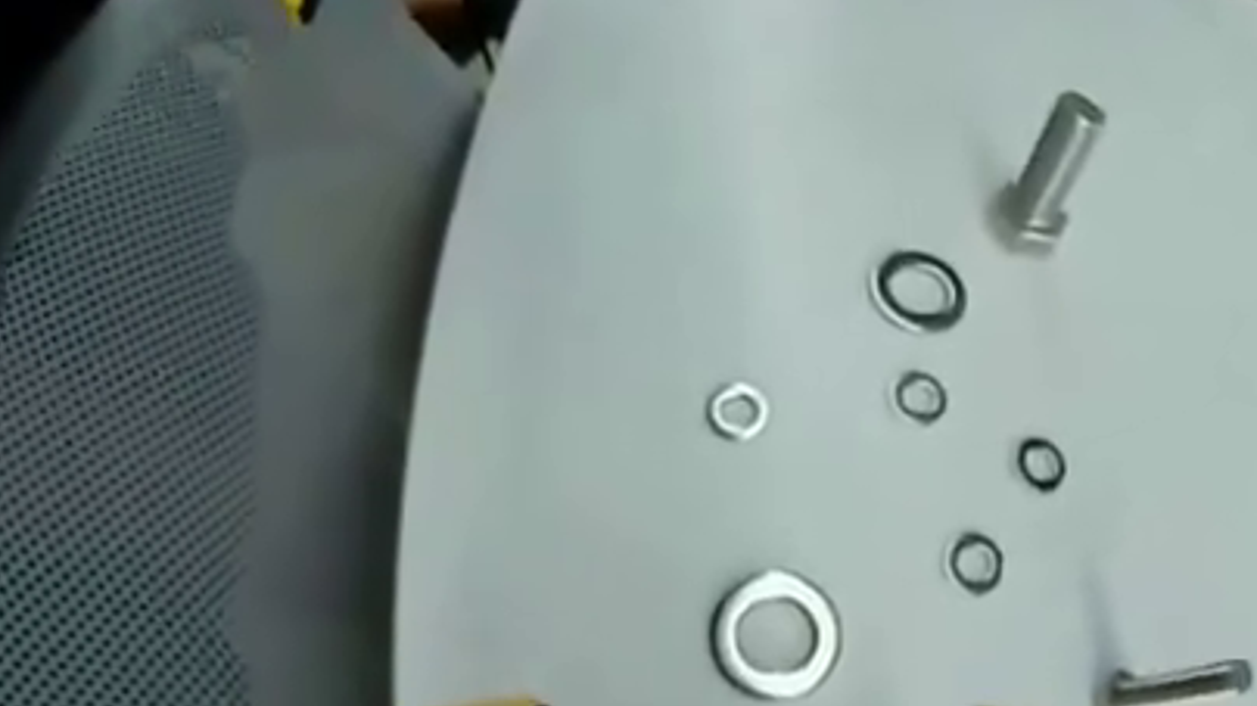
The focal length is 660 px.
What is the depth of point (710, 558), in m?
0.186
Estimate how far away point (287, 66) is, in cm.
16.6
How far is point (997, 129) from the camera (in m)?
0.269
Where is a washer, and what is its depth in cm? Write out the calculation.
Pixel: (770, 586)
Endpoints: (776, 570), (776, 698)
Size in pixels = 698 - 570 = 128 px
Real size ≈ 3.6 cm
Depth = focal length · real size / size in pixels = 660 · 3.6 / 128 = 18.6 cm
